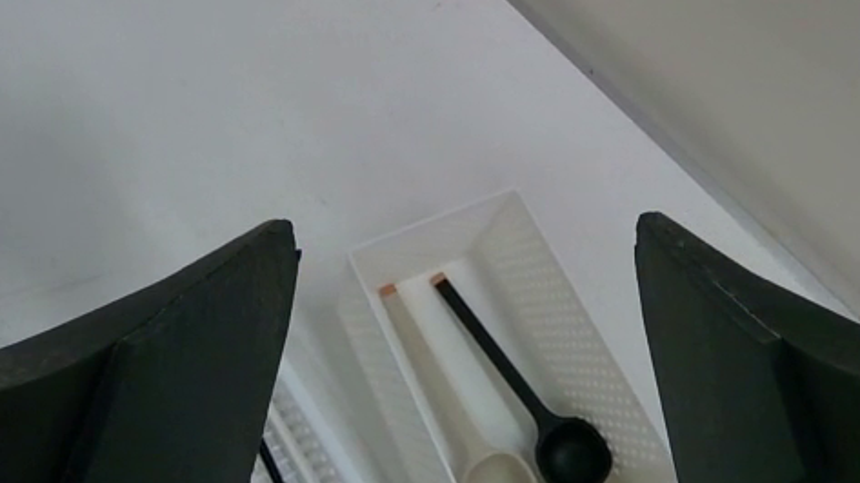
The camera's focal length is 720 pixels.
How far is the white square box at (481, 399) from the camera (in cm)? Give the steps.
Actual size ≈ 15.1 cm
Edges: (391, 436), (608, 349)
Size in the image = √((608 − 391)² + (436 − 349)²) = 234 px
Depth = focal length × actual size ÷ size in the image = 720 × 15.1 ÷ 234 = 46.5 cm
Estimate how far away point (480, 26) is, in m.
0.67
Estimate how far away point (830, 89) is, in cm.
52.9
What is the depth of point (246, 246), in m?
0.12
